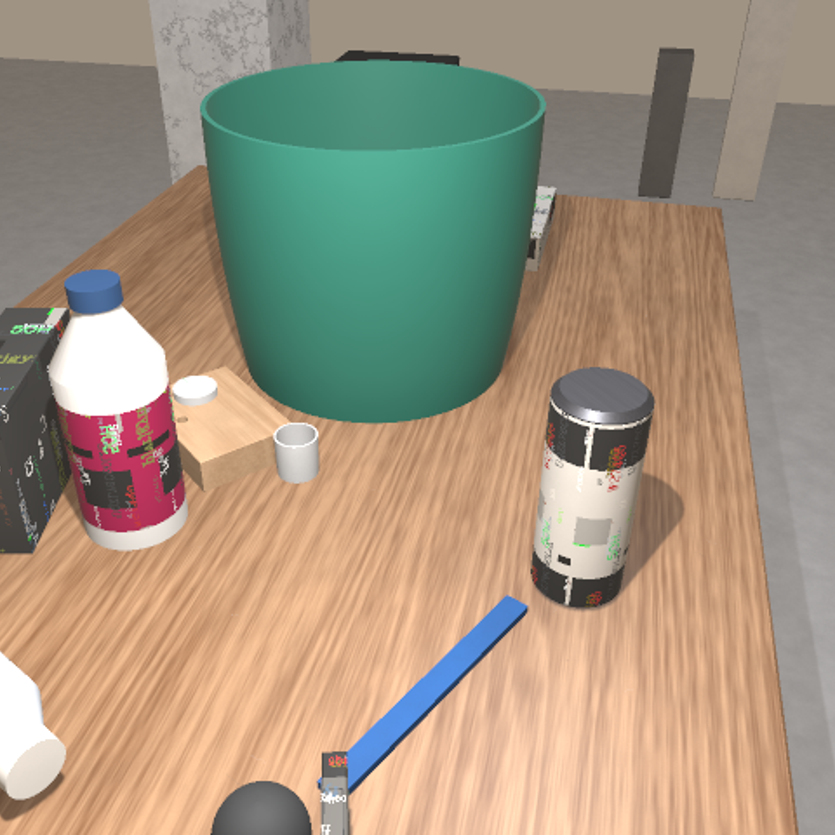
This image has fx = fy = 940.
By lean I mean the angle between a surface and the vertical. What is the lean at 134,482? about 0 deg
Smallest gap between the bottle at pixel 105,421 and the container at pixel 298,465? about 2.6 in
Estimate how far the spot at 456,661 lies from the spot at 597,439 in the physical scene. about 5.5 in
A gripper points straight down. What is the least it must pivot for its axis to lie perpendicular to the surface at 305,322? about 85 deg
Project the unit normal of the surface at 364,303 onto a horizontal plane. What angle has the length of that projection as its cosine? about 4 deg
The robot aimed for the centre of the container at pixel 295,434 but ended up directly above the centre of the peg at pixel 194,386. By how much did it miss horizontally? about 3.9 in
